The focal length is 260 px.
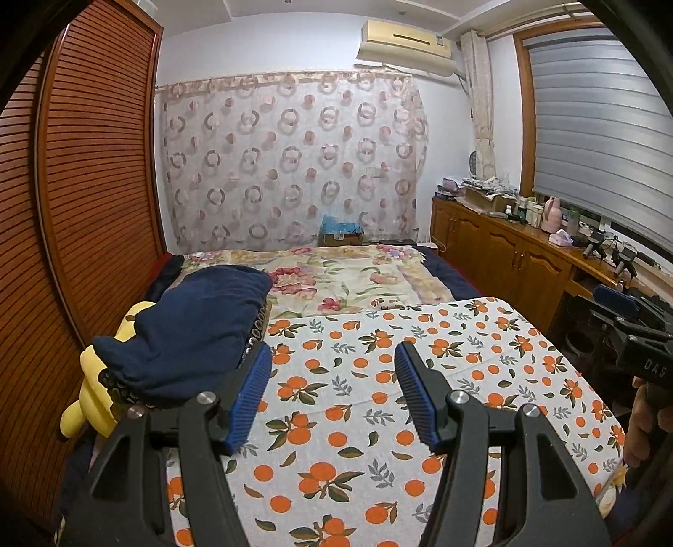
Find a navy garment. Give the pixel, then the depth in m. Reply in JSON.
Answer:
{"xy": [198, 328], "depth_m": 0.275}

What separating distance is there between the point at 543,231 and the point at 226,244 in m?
2.423

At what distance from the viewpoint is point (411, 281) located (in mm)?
1182

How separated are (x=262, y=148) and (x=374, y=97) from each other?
1.021 metres

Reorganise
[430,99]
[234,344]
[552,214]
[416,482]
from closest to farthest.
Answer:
[416,482], [234,344], [552,214], [430,99]

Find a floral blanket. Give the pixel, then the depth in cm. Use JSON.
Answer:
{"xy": [349, 278], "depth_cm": 122.1}

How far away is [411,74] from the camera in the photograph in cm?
165.5

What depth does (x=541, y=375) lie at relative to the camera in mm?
302

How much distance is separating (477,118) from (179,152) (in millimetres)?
2509

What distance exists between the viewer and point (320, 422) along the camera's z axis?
27.8 cm

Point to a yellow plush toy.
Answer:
(97,391)

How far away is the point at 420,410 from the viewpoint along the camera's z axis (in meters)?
0.077

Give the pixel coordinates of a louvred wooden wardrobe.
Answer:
(84, 189)

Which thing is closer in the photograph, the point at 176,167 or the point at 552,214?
the point at 552,214

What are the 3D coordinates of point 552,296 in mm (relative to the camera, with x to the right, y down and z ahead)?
(1176, 87, 1025)

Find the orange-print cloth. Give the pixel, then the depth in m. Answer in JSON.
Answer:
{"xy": [379, 379], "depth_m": 0.340}

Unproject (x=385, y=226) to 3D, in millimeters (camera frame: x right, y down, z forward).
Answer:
(446, -478, 2227)

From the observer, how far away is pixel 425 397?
75mm

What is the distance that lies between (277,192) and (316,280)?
1117mm

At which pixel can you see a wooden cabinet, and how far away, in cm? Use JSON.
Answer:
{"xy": [505, 248], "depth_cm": 139.7}

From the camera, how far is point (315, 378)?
34.1 cm

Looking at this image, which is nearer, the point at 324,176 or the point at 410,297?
the point at 410,297

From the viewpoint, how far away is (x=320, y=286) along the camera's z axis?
115.0 cm
